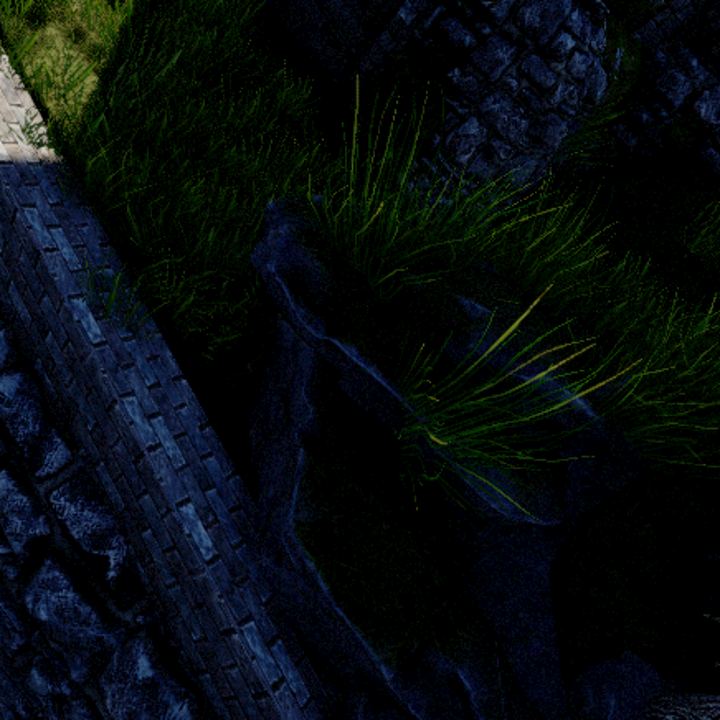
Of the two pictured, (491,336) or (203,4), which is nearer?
(491,336)

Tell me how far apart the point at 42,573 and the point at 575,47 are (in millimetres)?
6275

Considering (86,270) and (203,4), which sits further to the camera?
(203,4)

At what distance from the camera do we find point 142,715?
132 inches

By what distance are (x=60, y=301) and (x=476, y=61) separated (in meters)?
4.58

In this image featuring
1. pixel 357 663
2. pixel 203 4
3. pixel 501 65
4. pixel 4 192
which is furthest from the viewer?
pixel 203 4

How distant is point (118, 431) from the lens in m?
3.26

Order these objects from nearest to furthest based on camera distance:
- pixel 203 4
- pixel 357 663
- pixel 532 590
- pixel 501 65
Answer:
pixel 357 663 < pixel 532 590 < pixel 501 65 < pixel 203 4

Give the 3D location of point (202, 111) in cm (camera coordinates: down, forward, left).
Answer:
(-223, 452, 141)

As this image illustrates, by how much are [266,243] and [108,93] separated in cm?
265

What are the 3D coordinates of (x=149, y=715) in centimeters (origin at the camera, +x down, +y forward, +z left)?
(220, 334, 132)

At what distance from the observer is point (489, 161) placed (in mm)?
5640

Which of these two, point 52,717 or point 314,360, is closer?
point 314,360

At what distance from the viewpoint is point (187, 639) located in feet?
11.1

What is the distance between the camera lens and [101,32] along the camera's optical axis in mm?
4491

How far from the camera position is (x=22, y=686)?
12.9 ft

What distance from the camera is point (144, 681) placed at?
3390mm

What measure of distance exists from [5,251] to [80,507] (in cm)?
190

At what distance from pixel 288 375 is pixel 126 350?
3.59 feet

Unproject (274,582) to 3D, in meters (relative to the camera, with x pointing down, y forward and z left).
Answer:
(1.18, 2.88, 0.46)

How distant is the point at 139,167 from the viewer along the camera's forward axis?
148 inches

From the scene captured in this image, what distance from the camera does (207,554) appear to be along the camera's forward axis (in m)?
3.09

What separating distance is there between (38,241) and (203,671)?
2.95 meters
